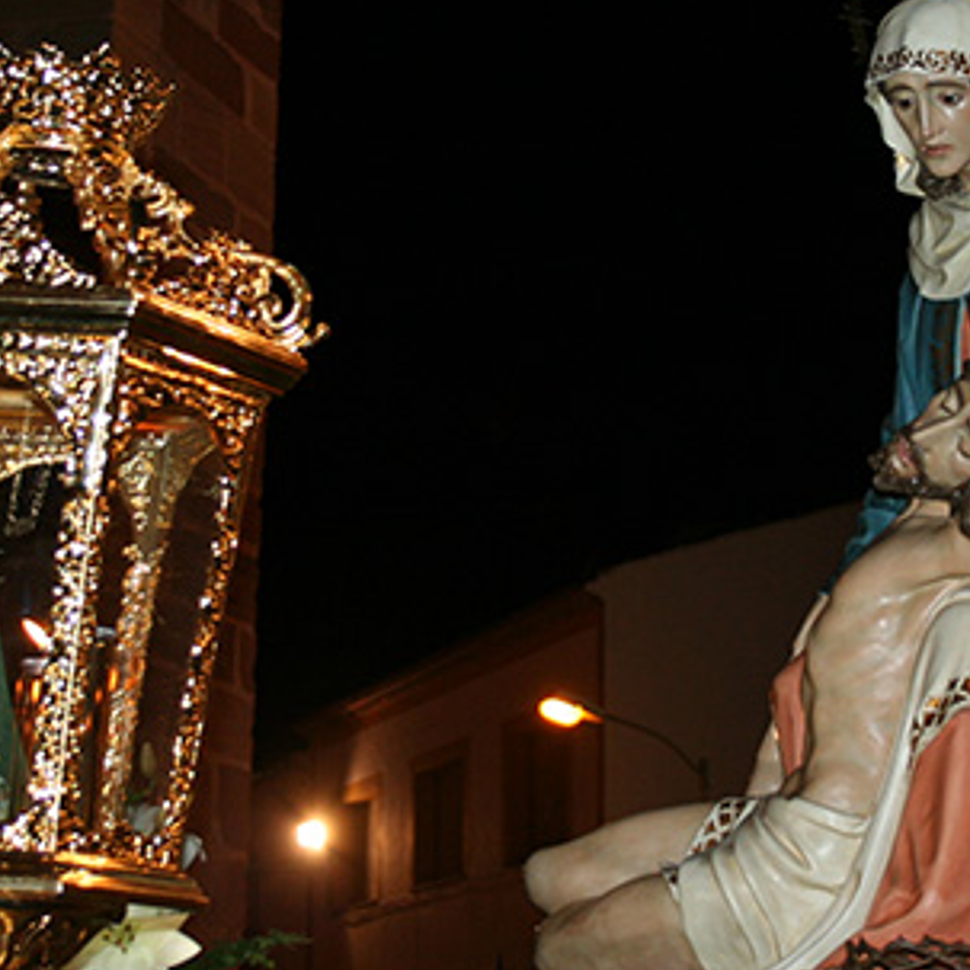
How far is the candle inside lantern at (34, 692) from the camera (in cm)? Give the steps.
Opposite edges: (37, 622), (25, 755)
Physical size ≈ 17.0 cm
Apparent size = √((37 − 25)² + (755 − 622)²) = 134 px
Focal length ≈ 2590 px
Depth = focal length × physical size / apparent size = 2590 × 17.0 / 134 = 328.6 cm
